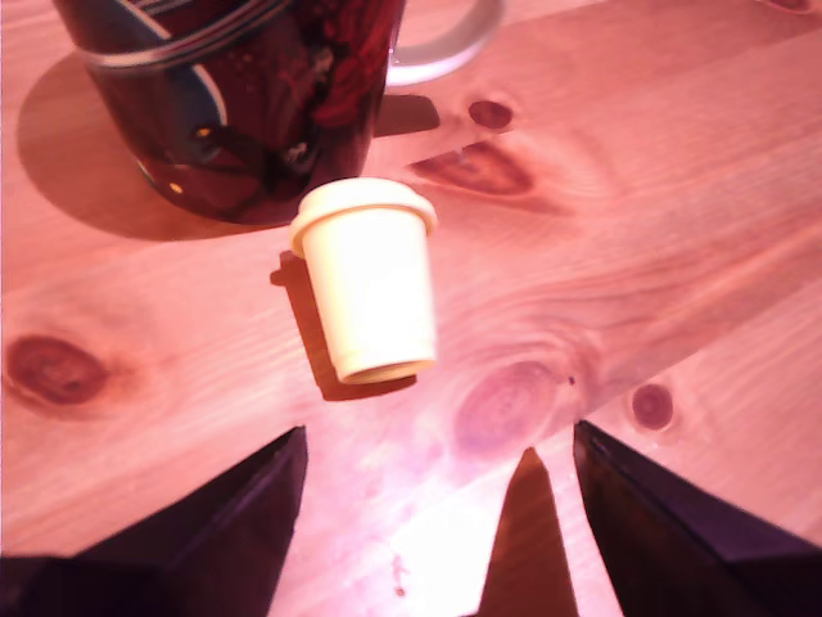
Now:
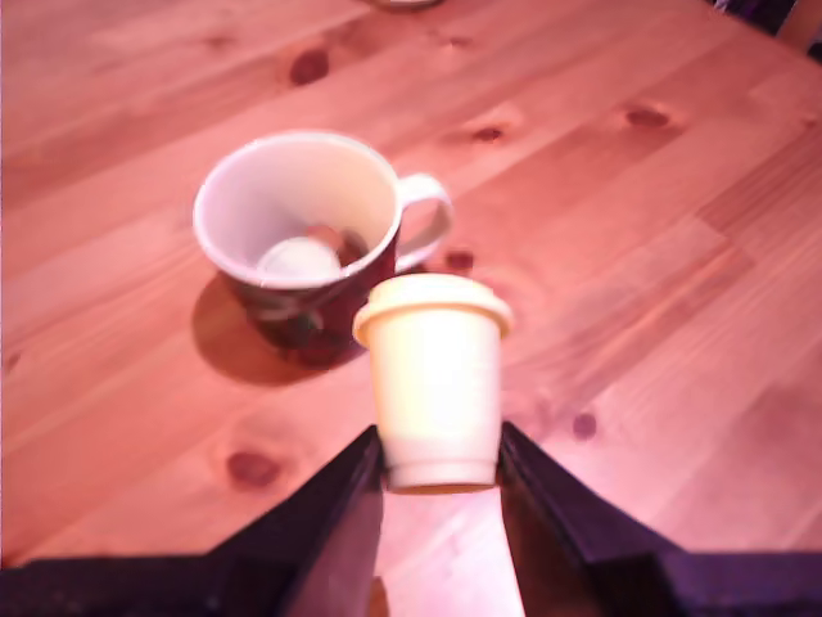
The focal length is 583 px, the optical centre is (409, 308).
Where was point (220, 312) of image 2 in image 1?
[74, 102]
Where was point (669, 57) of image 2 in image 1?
out of view
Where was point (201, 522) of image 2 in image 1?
out of view
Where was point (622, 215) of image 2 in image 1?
[739, 106]
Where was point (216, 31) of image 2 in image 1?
out of view
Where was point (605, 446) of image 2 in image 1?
[682, 445]
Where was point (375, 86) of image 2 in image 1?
out of view
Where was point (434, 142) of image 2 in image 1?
out of view
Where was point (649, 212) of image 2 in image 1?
[777, 112]
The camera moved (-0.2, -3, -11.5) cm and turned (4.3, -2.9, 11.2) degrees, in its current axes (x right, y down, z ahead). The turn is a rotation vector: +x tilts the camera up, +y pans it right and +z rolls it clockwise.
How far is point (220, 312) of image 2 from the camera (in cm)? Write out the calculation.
Same point in image 1: (74, 102)
Lens distortion: small
Without the rotation = (74, 102) rotated by (-4.3, 2.9, -11.2) degrees = (90, 217)
Shift in x = 90 - 220 = -130 px
Pixels from centre = 90 - 409 = -319 px
Depth = (focal length * move right - pixels from centre * move ahead) / shift = (583 * (-0.2) - (-319) * (-11.5)) / (-130) = (-116.6 - 3668.5) / (-130) = -3785.1 / (-130) = 29.1 cm
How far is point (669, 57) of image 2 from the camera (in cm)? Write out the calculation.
Same point in image 1: out of view, so can't triangulate
Estimated depth: about 42.1 cm
